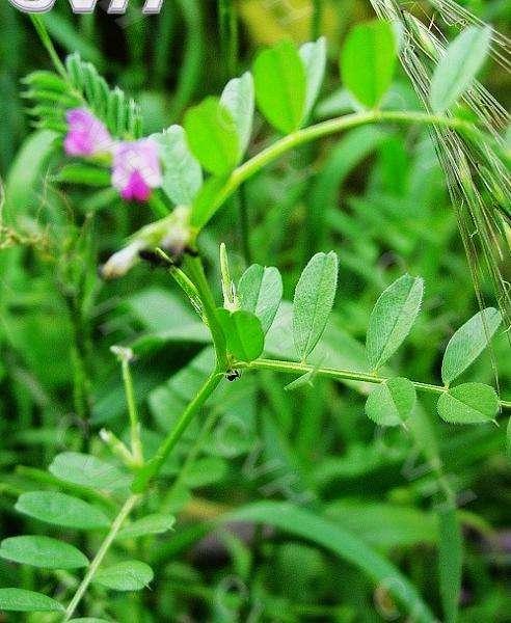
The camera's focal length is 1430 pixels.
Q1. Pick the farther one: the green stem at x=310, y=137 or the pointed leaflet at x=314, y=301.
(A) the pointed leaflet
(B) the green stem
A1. A

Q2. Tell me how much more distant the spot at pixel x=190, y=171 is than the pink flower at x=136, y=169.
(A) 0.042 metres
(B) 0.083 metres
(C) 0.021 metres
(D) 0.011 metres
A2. A

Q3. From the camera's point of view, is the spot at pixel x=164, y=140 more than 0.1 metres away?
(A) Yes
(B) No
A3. A

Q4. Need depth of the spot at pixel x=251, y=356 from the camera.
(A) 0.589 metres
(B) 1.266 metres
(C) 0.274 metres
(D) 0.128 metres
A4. C

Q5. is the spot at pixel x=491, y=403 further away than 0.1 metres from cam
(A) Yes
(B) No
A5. A

